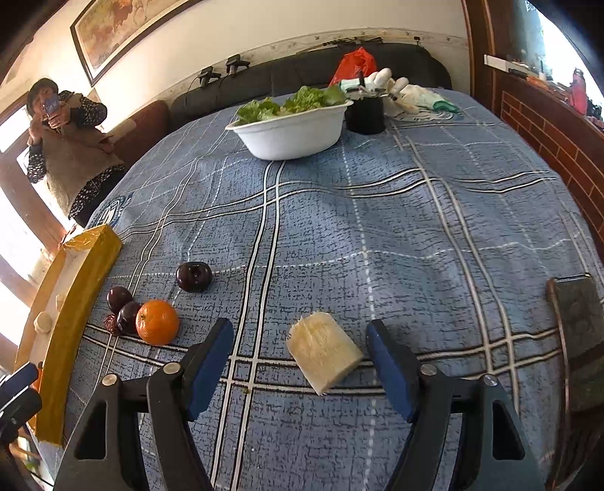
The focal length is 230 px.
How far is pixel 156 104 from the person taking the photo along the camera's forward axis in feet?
4.165

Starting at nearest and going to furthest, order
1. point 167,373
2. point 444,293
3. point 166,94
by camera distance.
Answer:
point 167,373
point 444,293
point 166,94

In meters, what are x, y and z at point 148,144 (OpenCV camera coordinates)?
(-1.045, -0.807, 1.210)

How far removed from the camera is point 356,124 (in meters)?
0.256

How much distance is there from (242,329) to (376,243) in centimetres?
10.6

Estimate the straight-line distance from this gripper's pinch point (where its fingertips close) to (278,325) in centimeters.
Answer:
1.8

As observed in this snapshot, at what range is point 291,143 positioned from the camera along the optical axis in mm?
214

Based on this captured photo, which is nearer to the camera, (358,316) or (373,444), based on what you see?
(373,444)

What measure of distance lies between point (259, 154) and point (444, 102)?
33.1cm

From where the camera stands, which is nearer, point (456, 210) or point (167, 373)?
point (167, 373)

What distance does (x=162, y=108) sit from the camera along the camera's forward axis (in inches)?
51.90

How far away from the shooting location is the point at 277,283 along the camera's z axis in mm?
161

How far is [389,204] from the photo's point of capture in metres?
0.178

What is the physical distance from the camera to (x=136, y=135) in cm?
111.0

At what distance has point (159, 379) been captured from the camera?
0.209 feet

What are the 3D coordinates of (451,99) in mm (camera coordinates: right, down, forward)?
(304, -320, 299)

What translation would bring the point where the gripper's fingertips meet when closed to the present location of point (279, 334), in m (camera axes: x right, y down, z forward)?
(-0.013, 0.009, 0.007)

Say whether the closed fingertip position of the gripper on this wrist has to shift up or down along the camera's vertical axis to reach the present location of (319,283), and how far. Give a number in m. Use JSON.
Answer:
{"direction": "up", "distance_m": 0.022}

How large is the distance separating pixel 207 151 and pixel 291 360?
39.9cm

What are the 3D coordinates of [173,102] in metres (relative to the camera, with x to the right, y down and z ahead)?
(-0.925, -1.163, 1.227)

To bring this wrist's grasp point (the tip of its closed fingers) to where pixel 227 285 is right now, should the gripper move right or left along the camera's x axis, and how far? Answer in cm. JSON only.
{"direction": "left", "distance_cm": 5.5}

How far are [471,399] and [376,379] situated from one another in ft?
0.196

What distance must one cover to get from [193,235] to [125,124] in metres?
1.608

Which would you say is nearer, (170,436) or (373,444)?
(170,436)

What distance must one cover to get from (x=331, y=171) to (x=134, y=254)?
0.821ft

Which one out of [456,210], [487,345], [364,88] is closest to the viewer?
[487,345]

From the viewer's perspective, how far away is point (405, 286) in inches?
5.07
